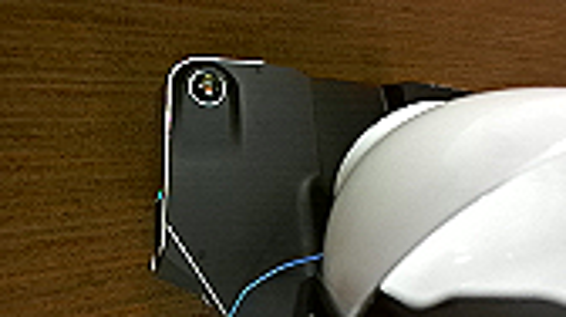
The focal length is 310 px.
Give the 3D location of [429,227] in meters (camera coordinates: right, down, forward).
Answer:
(0.059, 0.028, 0.122)

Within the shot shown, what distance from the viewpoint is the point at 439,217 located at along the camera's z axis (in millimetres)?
122

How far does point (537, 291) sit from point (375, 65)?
29.02 inches

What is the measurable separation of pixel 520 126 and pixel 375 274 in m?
0.088

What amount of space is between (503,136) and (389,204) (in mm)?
55

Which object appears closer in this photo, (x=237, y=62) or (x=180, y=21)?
(x=237, y=62)

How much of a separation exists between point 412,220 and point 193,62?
1.377ft

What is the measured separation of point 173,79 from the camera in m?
0.444

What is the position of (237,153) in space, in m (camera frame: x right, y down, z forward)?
(-0.066, -0.008, 0.444)

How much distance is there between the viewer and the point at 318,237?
0.440m

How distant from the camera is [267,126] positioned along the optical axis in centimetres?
47.0

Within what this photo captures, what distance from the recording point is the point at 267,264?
0.410 meters

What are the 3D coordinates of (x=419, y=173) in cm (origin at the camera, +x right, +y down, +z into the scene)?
(6.2, 0.7, 14.0)

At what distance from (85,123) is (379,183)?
0.572 meters

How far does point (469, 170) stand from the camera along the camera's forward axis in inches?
4.96

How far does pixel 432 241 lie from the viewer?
0.538ft

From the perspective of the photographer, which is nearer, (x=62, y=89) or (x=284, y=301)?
(x=284, y=301)

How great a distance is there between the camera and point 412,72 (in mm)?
854

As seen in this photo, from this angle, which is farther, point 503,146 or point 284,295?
point 284,295

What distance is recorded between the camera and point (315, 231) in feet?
1.445

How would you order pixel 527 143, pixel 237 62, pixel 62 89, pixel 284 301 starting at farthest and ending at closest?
pixel 62 89 → pixel 237 62 → pixel 284 301 → pixel 527 143

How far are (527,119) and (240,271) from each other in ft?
1.153

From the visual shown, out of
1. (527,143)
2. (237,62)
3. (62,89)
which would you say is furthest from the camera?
(62,89)
